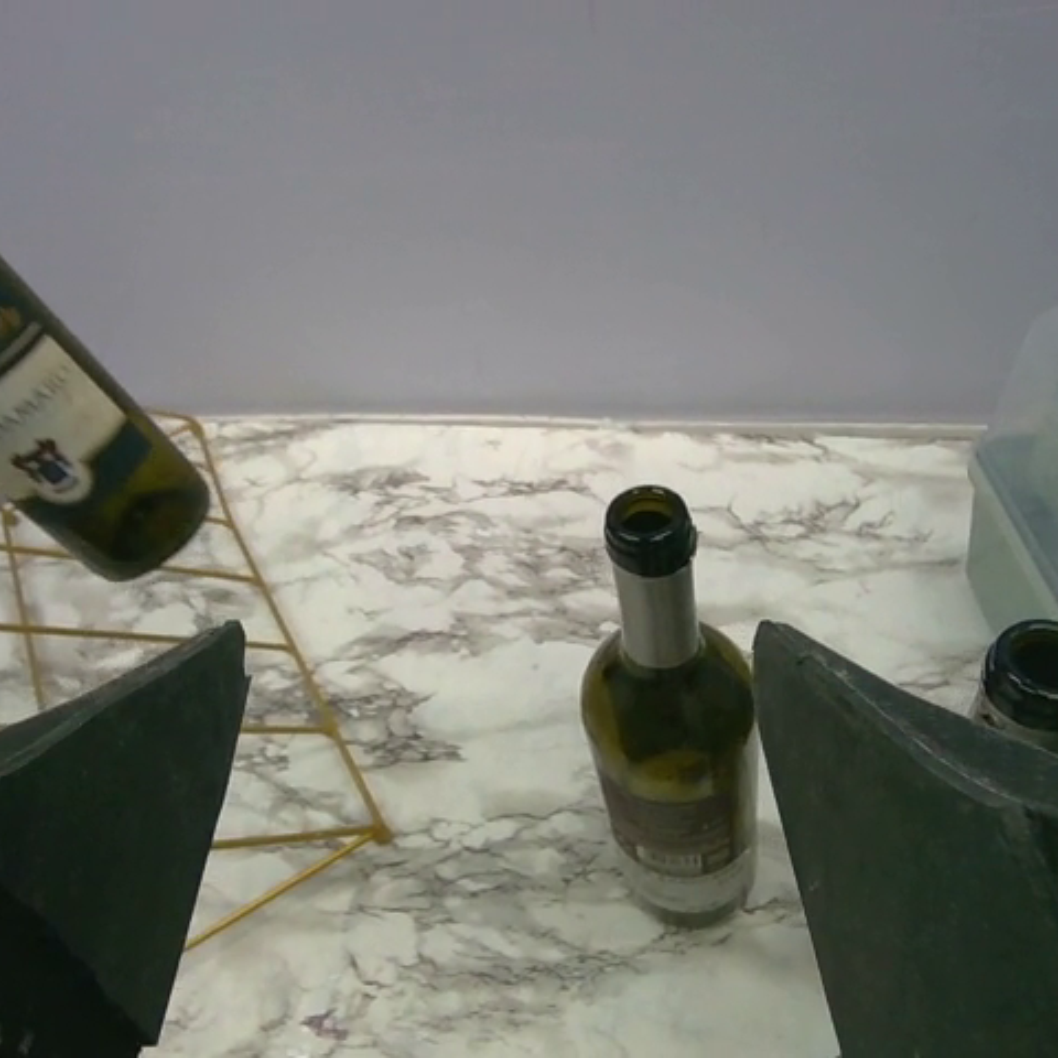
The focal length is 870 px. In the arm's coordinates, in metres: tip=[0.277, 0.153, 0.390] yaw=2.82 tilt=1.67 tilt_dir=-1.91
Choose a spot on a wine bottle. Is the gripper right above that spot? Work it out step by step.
Wine bottle: pixel (666, 688)
Going straight down, the gripper lands: below the image
Error right in the image ≈ 0.028 m
Error up in the image ≈ 0.099 m
Image right, in the arm's axes = (cos(yaw), sin(yaw)) = (cos(2.82), sin(2.82)) = (-0.949, 0.316)
Image up, in the arm's axes = (-sin(yaw), cos(yaw)) = (-0.316, -0.949)
Move = error right × image right + error up × image up = 0.028 × (-0.949, 0.316) + 0.099 × (-0.316, -0.949) = (-0.058, -0.085) m
Target = tip + move = (0.277, 0.153) + (-0.058, -0.085) = (0.219, 0.068) m
Distance to move = √((-0.058)² + (-0.085)²) = 0.103 m
Lined up (within 0.02 m)? 0.103 ≥ 0.02, so no
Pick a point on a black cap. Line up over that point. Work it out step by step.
Black cap: pixel (651, 538)
Going straight down, the gripper lands: below the image
Error right in the image ≈ 0.031 m
Error up in the image ≈ 0.101 m
Image right, in the arm's axes = (cos(yaw), sin(yaw)) = (cos(2.82), sin(2.82)) = (-0.949, 0.316)
Image up, in the arm's axes = (-sin(yaw), cos(yaw)) = (-0.316, -0.949)
Move = error right × image right + error up × image up = 0.031 × (-0.949, 0.316) + 0.101 × (-0.316, -0.949) = (-0.061, -0.086) m
Target = tip + move = (0.277, 0.153) + (-0.061, -0.086) = (0.216, 0.067) m
Distance to move = √((-0.061)² + (-0.086)²) = 0.105 m
Lined up before moving (within 0.02 m)? 0.105 ≥ 0.02, so no
